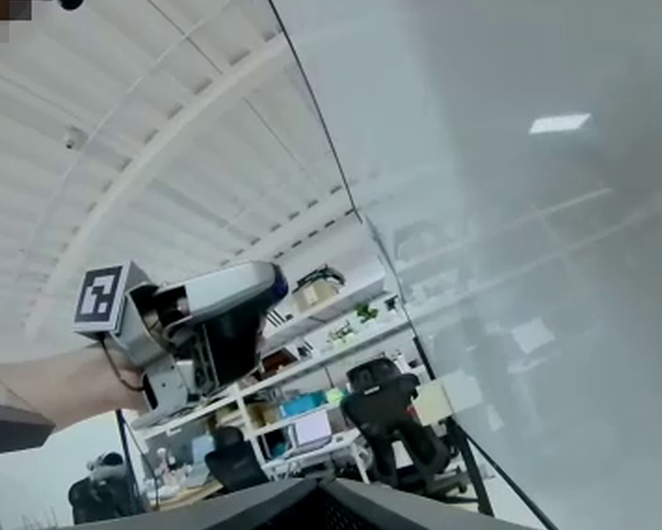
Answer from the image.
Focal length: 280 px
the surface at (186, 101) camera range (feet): 6.2
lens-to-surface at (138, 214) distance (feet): 8.2
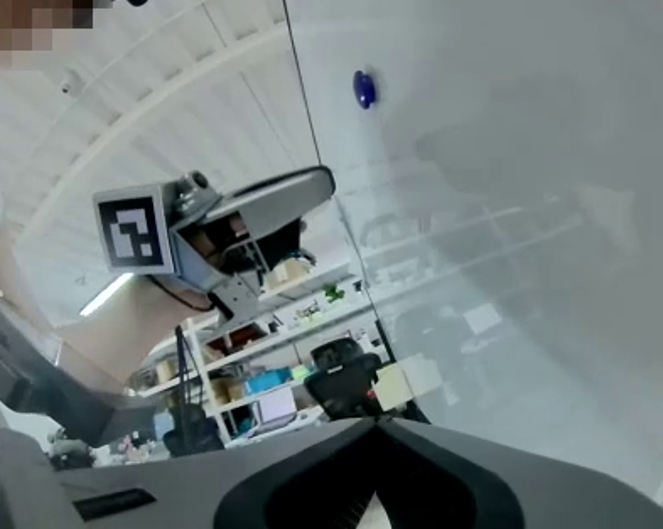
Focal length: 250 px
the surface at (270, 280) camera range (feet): 9.7
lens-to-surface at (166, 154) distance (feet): 7.2
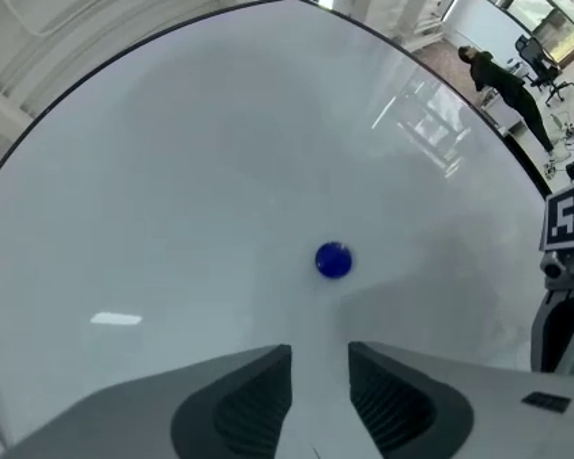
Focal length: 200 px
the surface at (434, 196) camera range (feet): 0.8
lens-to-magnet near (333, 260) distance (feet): 0.7
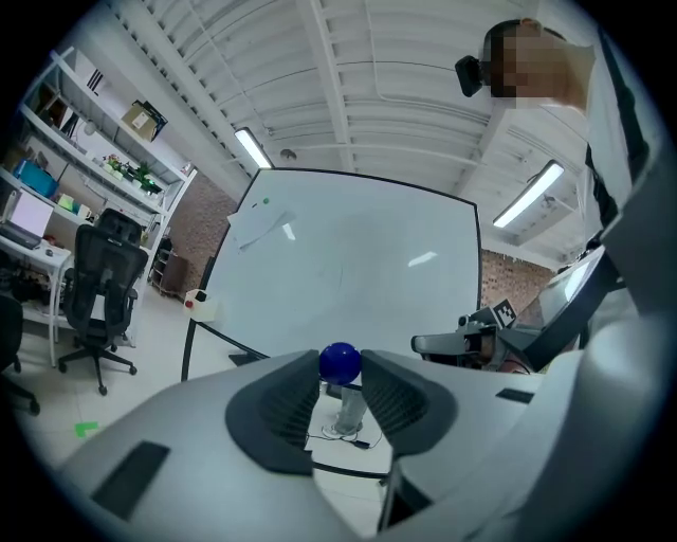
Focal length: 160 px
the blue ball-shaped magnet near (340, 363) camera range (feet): 0.3
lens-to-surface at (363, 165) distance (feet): 7.6
